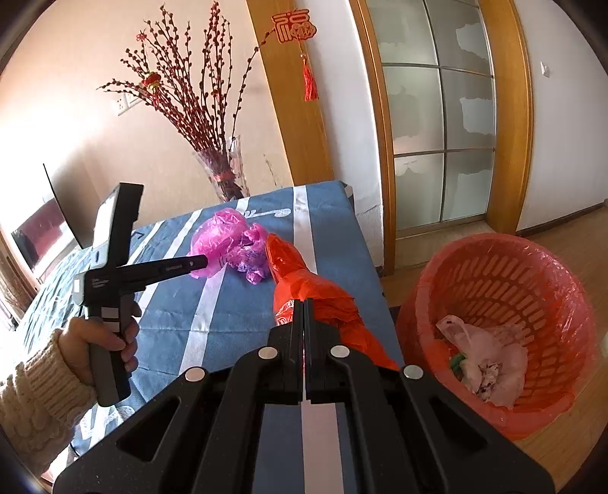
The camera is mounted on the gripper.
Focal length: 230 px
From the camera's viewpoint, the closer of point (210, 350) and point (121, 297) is point (121, 297).
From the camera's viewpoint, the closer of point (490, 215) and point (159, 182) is point (159, 182).
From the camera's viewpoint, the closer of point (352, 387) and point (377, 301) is point (352, 387).
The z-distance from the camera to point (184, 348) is 22.5 centimeters.
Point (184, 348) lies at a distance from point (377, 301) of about 22.1 centimeters.
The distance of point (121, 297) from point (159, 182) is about 92.7 centimeters.
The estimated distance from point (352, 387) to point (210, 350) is 20.7 centimeters.
